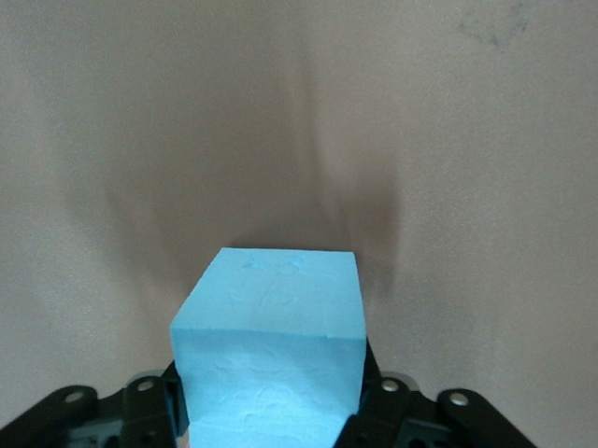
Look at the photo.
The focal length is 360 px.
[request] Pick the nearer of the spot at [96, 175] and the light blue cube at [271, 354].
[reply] That's the light blue cube at [271, 354].
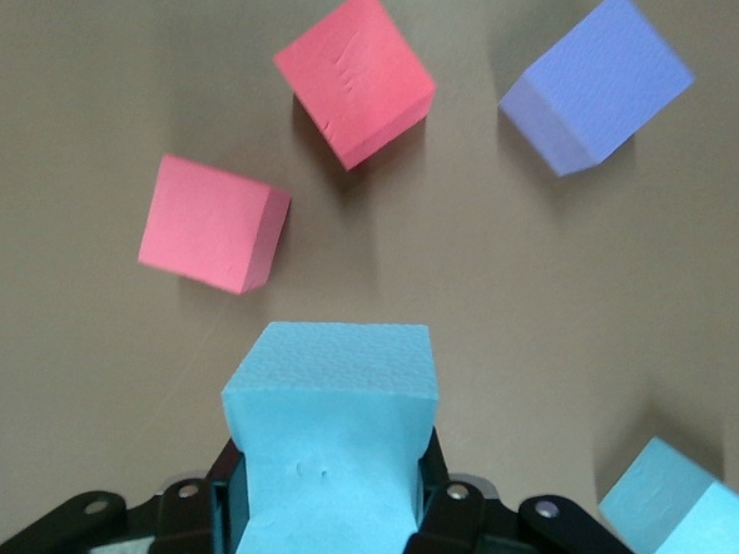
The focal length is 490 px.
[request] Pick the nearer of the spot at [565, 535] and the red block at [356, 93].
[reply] That's the spot at [565, 535].
